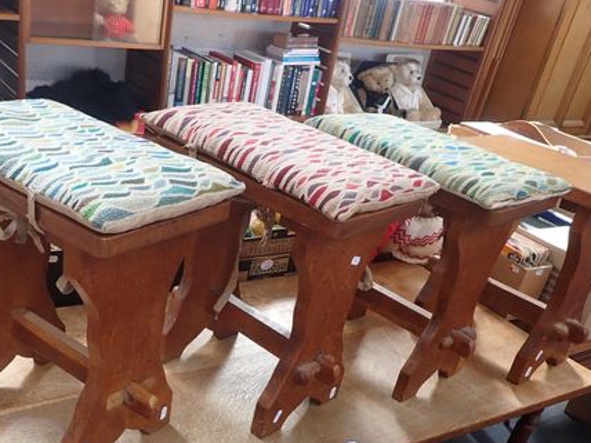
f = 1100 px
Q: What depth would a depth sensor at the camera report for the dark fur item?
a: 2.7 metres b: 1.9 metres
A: a
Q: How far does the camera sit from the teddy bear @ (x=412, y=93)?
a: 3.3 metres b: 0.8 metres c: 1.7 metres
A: a
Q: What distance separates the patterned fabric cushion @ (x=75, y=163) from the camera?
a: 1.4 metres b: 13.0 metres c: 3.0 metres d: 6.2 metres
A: a
